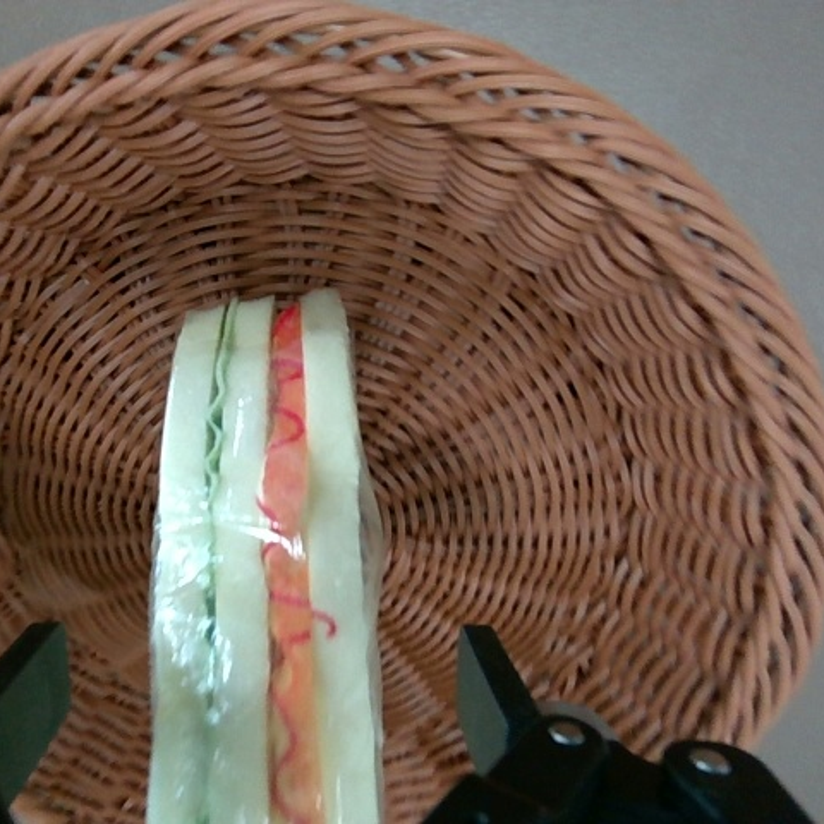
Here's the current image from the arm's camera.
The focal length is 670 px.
how far is the sandwich seen at column 266, row 601 off the gripper line vertically in the hand cam
In centimetres, please. -> You need 1.3 cm up.
